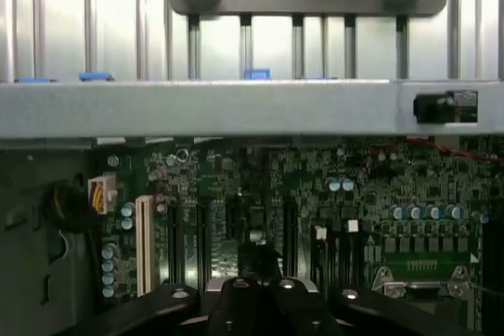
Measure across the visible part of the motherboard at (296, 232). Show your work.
True size ≈ 27.5 cm
Opposite edges: (101, 232), (483, 232)
Apparent size = 483 − 101 = 382 px
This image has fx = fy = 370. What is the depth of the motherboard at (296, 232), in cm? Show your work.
Distance = focal length × true size ÷ apparent size = 370 × 27.5 ÷ 382 = 26.6 cm
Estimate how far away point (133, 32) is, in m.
0.278
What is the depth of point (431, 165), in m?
0.260
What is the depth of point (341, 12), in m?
0.276
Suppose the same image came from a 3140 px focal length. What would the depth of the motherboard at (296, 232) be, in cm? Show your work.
Distance = focal length × true size ÷ apparent size = 3140 × 27.5 ÷ 382 = 226.0 cm
